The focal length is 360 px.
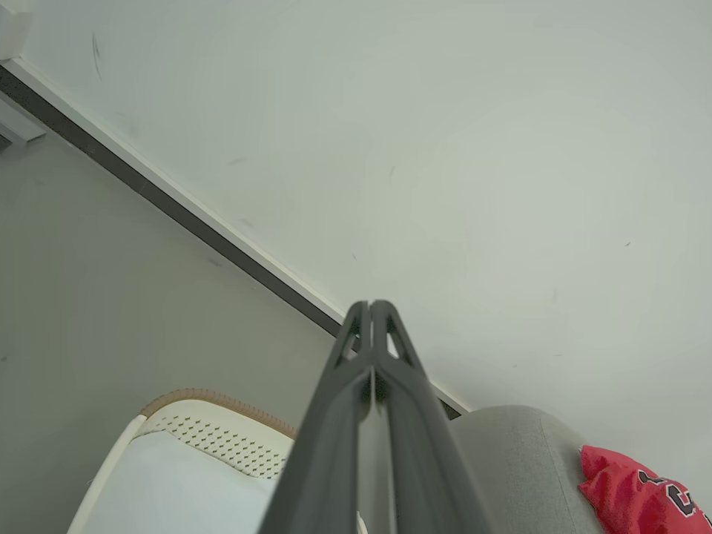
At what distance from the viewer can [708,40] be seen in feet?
1.571

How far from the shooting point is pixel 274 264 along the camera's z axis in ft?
2.494

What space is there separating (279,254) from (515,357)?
1.963ft

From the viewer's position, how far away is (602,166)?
1.934 feet

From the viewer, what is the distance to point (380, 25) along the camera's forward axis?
519 millimetres

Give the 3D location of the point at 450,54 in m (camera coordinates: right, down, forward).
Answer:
(0.137, -0.308, 0.529)

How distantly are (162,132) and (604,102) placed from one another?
0.717 metres

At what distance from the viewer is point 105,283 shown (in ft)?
1.829

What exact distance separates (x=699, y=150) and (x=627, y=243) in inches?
7.13

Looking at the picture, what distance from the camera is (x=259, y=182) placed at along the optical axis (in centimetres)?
66.9

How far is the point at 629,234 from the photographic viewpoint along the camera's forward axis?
648mm

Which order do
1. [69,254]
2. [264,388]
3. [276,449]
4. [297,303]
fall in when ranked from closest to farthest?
1. [276,449]
2. [69,254]
3. [264,388]
4. [297,303]

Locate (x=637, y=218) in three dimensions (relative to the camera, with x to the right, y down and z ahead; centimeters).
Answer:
(50.4, -8.8, 63.1)

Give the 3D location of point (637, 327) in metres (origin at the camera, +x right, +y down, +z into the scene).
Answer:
(0.615, 0.132, 0.760)

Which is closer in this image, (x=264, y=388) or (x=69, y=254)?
(x=69, y=254)

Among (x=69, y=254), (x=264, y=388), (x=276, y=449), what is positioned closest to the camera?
(x=276, y=449)

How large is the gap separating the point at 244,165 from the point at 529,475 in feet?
2.265

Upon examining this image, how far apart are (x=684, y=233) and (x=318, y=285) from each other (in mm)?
707

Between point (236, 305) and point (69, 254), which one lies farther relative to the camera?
point (236, 305)

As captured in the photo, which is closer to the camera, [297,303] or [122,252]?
[122,252]

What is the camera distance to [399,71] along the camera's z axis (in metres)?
0.548

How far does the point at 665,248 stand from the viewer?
2.145 ft

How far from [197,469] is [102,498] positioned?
0.108 meters
